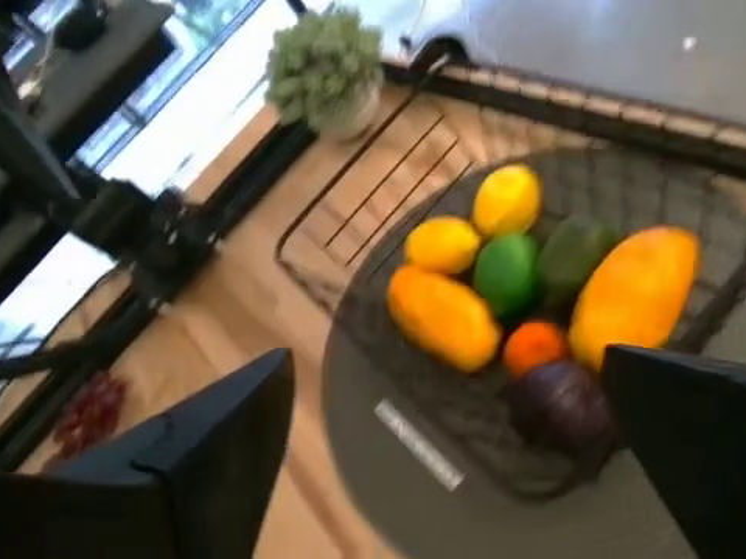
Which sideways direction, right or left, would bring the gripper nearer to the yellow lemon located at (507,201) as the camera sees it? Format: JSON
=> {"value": "right"}
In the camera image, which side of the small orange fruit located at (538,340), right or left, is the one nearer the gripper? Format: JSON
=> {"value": "left"}
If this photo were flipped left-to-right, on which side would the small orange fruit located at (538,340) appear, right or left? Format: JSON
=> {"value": "left"}
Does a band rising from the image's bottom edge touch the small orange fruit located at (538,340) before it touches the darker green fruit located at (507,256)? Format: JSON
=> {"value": "yes"}
